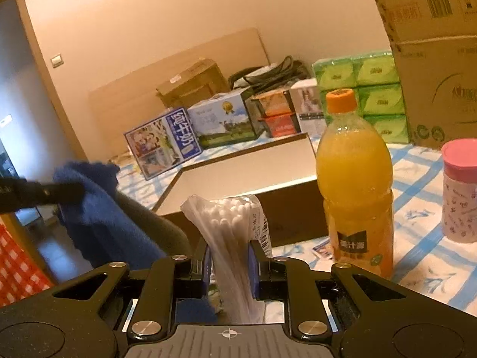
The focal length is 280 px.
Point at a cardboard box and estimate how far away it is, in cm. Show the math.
Location: (220, 119)
Edge pixels: (217, 93), (231, 142)
Apparent size = sqrt((231 - 217)**2 + (142 - 93)**2) = 51 px
Physical size ~ 21.7 cm
Distance = focal length * physical size / apparent size = 280 * 21.7 / 51 = 119.1 cm
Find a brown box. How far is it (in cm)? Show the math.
Location: (203, 80)
Edge pixels: (165, 105), (220, 71)
Apparent size = sqrt((220 - 165)**2 + (105 - 71)**2) = 65 px
Physical size ~ 42.1 cm
Distance = focal length * physical size / apparent size = 280 * 42.1 / 65 = 181.4 cm
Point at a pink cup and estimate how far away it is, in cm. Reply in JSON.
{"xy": [469, 159], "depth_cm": 28.4}
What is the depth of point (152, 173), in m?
1.177
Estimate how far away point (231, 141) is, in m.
1.199
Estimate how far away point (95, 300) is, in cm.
6.9
